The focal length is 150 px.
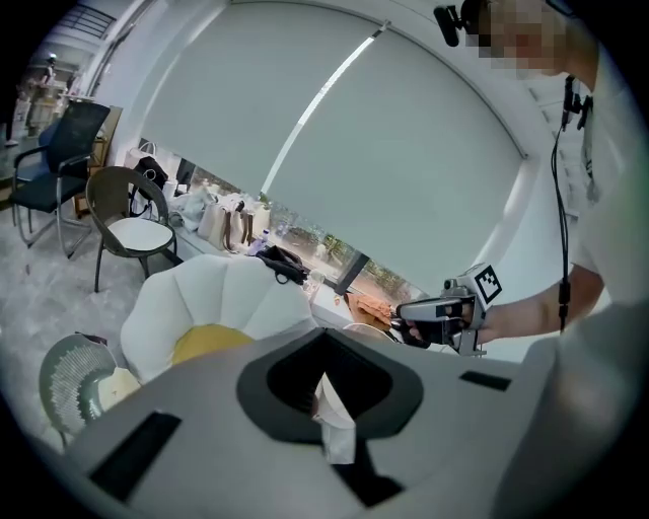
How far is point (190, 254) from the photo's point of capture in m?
0.79

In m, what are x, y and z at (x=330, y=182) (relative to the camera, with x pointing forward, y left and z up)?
(0.881, -0.028, 0.457)

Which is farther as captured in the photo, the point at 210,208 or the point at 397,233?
the point at 397,233

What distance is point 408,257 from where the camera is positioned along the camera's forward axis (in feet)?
3.41

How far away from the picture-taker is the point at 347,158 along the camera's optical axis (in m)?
0.83

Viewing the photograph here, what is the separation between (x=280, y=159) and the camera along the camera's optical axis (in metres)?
0.83

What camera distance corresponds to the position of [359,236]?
0.99 meters

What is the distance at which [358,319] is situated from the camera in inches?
40.23

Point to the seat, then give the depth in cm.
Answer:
(193, 305), 54.3 cm

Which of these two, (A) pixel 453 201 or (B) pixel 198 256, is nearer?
(B) pixel 198 256

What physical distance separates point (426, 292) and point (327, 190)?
44.89 inches

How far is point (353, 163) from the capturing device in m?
0.84

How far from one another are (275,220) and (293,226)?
0.611 ft

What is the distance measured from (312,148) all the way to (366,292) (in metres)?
1.25

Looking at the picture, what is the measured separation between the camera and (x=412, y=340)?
103.7 centimetres

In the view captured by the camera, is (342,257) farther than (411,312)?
Yes

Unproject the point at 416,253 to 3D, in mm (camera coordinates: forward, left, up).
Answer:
(1028, -670, 24)

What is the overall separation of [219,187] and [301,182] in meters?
1.03
